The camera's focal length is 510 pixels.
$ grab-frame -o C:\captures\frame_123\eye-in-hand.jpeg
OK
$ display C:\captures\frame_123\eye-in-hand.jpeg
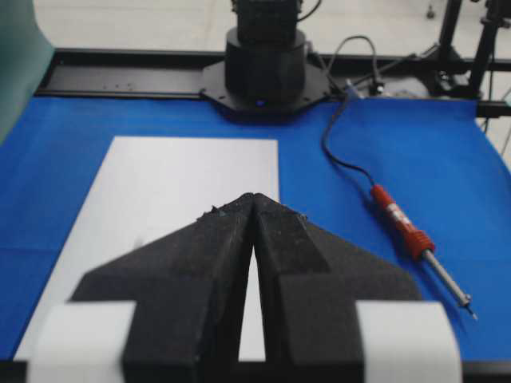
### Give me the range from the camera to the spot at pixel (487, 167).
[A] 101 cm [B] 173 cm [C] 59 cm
C

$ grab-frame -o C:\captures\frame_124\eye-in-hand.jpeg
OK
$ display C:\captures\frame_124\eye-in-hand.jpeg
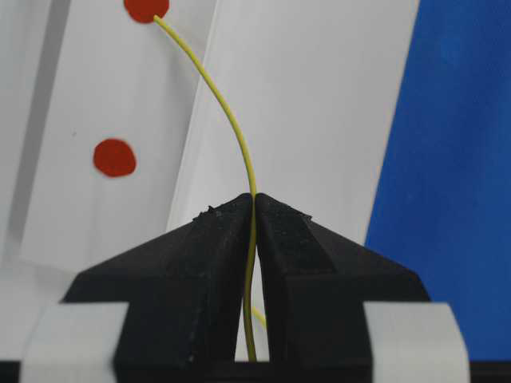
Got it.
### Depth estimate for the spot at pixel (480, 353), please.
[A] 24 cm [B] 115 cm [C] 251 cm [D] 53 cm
A

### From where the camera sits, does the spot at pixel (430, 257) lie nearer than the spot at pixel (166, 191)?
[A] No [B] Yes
A

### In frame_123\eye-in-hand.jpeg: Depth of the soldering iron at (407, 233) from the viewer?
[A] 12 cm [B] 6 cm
A

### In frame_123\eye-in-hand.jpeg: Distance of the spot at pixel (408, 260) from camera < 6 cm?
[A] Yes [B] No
B

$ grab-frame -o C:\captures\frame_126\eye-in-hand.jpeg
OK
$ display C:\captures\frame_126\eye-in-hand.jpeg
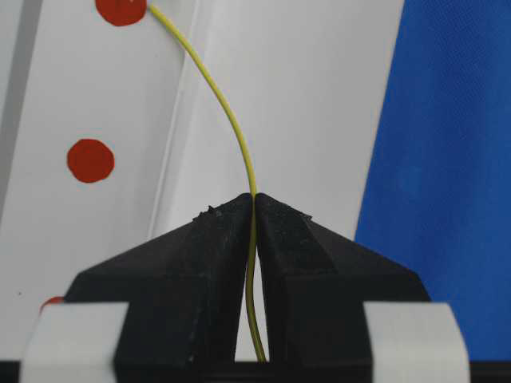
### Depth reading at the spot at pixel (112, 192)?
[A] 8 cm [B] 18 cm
B

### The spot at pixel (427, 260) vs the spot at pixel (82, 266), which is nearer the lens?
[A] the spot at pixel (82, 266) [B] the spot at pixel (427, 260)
A

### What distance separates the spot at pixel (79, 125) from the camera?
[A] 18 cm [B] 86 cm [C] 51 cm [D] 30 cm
A

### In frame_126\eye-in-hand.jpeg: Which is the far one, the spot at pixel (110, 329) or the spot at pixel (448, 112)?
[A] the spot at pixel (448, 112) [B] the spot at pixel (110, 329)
A

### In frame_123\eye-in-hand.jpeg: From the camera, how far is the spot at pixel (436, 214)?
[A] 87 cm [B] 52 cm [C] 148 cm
B

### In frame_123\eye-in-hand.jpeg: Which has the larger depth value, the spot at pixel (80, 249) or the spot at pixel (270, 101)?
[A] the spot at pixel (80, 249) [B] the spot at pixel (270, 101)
B

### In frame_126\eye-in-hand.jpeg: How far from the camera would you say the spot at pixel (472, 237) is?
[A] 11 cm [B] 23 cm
B

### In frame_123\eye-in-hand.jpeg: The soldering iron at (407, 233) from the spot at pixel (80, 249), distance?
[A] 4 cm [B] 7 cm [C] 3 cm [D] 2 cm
B

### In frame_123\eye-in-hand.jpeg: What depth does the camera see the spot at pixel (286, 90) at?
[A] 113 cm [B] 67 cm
B

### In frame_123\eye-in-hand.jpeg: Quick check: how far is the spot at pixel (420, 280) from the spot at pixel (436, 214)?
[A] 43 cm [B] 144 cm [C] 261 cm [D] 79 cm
A

